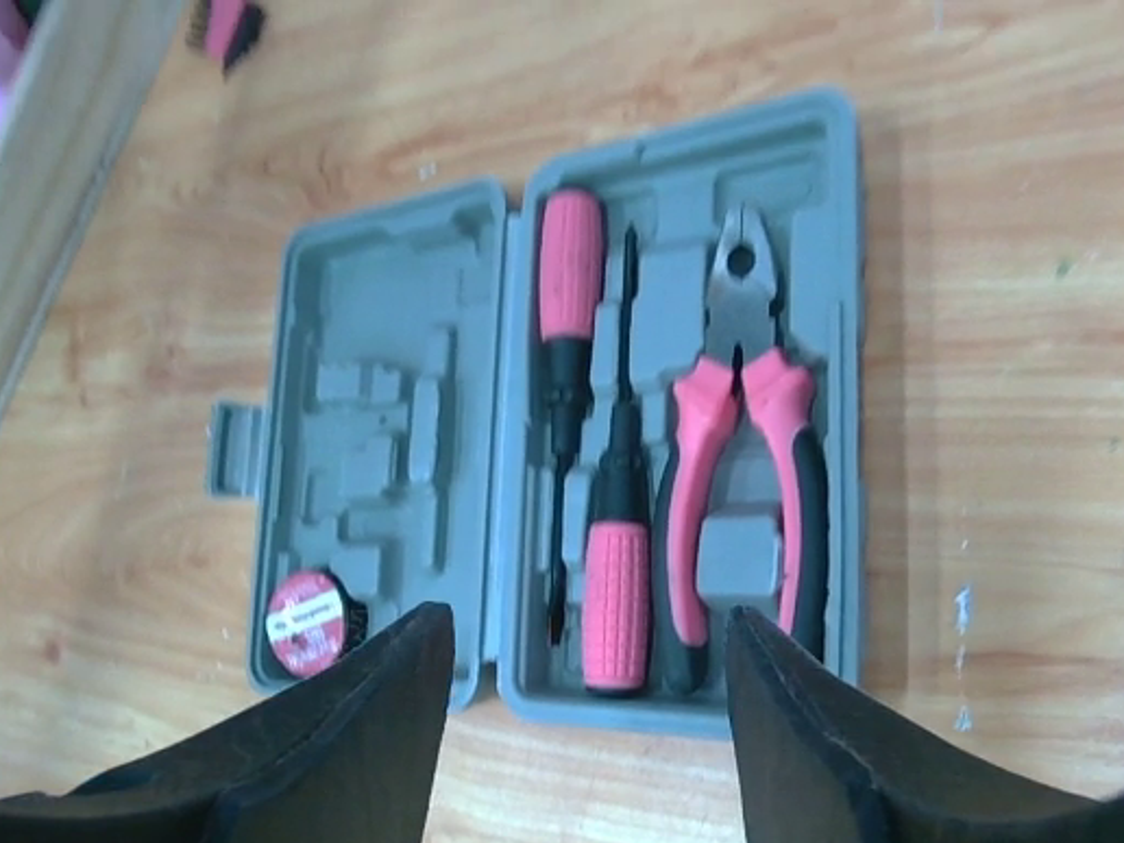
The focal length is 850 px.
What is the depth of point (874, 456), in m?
0.26
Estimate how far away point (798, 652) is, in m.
0.12
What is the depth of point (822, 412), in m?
0.26
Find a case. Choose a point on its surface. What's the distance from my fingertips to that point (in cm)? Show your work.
Where the fingertips would meet: pixel (586, 629), depth ~ 14.9 cm
Case: pixel (395, 467), depth ~ 33.7 cm
Forward = object depth - fingertip depth = 33.7 - 14.9 = 18.8 cm
Right of the fingertips ~ -8.4 cm
Down from the fingertips ~ -3.9 cm
Distance = sqrt(forward**2 + right**2 + down**2) = sqrt(18.8**2 + (-8.4)**2 + (-3.9)**2) = 21.0 cm
